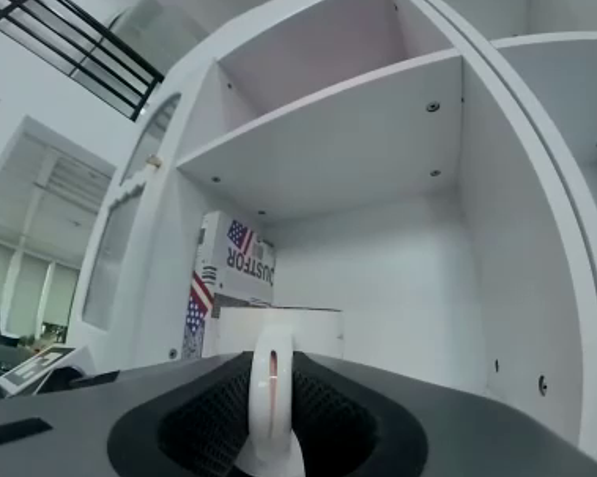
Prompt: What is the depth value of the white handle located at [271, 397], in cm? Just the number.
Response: 7.3

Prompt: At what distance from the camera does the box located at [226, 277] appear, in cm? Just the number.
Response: 35.2

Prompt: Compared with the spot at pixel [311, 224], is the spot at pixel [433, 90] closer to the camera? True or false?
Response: true

